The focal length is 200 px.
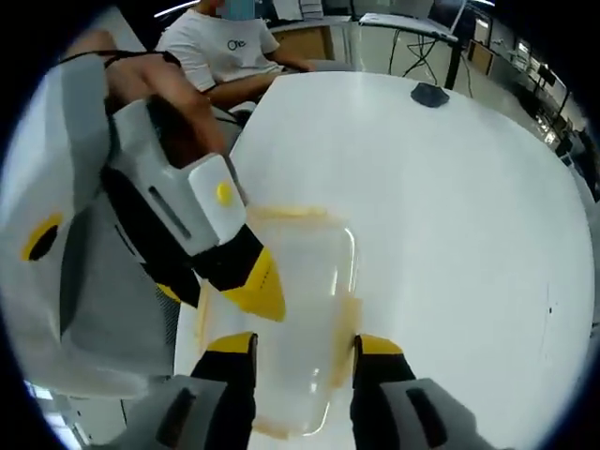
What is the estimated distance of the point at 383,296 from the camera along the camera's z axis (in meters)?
0.182

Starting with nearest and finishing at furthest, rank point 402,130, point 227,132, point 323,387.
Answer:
point 323,387
point 402,130
point 227,132

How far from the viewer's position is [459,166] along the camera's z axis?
209 millimetres

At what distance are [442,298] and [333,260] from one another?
13.2cm

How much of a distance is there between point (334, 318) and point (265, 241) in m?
0.114

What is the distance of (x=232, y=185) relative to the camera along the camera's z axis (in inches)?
2.83

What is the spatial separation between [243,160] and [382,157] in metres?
0.203

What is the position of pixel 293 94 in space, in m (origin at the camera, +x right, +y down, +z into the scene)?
(-0.014, -0.288, 0.321)

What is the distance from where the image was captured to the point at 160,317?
0.214m

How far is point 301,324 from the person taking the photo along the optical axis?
7.42 inches

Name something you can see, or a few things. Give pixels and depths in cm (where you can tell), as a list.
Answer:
- white shirt (231,46)
- latches (349,314): 18.3 cm

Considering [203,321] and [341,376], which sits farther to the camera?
[203,321]

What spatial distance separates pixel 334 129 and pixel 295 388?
34.4cm

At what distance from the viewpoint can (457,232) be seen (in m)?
0.184

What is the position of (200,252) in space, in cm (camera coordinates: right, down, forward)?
(-4.2, 0.6, 7.4)

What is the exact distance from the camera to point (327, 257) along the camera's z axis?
0.206 meters

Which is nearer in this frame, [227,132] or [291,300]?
[291,300]

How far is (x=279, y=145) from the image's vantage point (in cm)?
27.2
